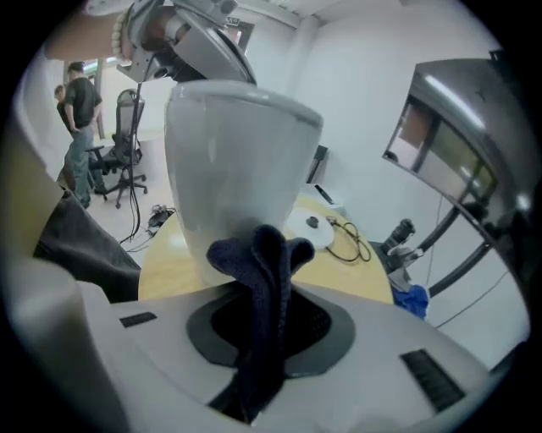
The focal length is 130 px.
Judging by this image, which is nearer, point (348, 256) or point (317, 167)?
point (348, 256)

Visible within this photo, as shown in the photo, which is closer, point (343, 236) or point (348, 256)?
point (348, 256)

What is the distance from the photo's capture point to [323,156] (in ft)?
4.029

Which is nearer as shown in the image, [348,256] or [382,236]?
[348,256]

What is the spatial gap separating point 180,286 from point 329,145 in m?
1.519

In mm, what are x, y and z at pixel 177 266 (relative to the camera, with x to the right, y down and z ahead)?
(-165, 91, 183)

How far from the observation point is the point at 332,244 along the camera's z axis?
32.0cm

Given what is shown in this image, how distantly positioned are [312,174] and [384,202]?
2.687 ft

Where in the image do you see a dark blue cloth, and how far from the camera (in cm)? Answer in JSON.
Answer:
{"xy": [262, 271], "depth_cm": 8.2}

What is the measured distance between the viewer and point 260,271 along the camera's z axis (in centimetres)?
8.3

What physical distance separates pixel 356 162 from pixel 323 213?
89.3 centimetres

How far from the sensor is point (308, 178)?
1.444m

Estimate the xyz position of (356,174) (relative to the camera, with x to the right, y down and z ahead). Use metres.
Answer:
(0.734, -0.350, 0.971)

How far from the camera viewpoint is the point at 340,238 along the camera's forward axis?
0.346m

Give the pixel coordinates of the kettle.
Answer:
(233, 170)

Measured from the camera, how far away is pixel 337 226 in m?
0.382

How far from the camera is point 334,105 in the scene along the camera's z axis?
39.58 inches

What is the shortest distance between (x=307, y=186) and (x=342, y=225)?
2.701ft

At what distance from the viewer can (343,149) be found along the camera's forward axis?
1043mm
